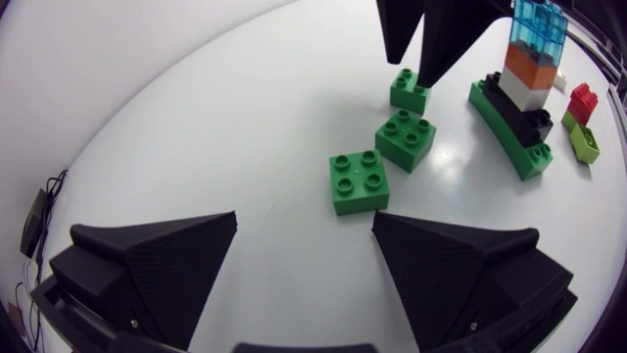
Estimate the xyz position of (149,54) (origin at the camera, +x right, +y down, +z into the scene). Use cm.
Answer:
(-39.2, -26.8, 42.0)

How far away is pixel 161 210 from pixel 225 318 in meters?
0.118

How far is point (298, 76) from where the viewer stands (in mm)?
242

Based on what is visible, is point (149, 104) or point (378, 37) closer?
point (378, 37)

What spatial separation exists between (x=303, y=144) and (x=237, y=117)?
90 millimetres

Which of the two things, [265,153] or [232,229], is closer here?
[232,229]

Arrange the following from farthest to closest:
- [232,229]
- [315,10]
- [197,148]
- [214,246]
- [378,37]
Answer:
[315,10] → [378,37] → [197,148] → [232,229] → [214,246]

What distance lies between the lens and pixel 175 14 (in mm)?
403

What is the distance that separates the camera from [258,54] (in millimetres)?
321

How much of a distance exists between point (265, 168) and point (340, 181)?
0.227ft

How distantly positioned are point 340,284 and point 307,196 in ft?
0.201

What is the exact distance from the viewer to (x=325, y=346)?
0.279 feet

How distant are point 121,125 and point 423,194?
51.5 cm

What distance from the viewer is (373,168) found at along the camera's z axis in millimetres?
124

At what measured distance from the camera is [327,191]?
0.471 ft

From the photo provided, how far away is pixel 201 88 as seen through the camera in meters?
0.300

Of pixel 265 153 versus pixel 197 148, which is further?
pixel 197 148

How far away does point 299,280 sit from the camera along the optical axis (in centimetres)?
11.2

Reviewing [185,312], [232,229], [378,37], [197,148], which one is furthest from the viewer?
[378,37]

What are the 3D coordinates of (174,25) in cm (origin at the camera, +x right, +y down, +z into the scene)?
(-32.6, -33.9, 42.0)

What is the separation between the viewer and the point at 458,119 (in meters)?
0.150

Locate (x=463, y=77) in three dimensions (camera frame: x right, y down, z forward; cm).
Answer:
(17.0, -8.6, 17.8)

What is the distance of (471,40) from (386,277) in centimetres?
14.0
